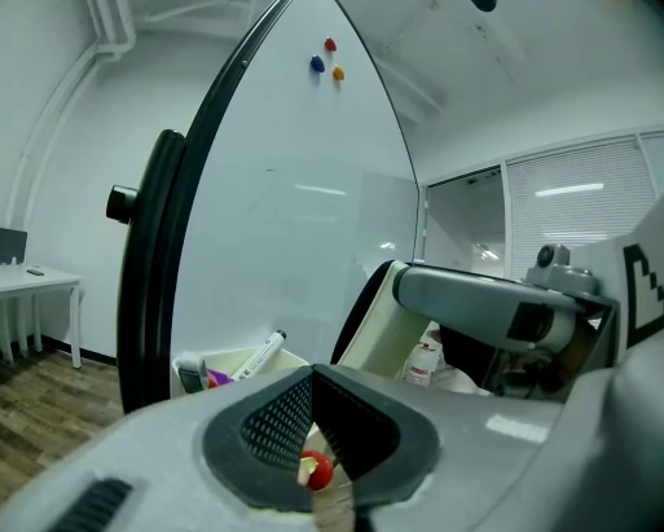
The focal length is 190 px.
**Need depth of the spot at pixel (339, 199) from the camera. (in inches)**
12.4

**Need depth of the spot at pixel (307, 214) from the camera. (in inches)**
9.6

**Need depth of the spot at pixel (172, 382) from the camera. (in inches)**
4.2

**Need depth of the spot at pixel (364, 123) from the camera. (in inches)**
14.9

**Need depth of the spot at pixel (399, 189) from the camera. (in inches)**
27.5

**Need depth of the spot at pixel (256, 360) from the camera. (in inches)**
6.8

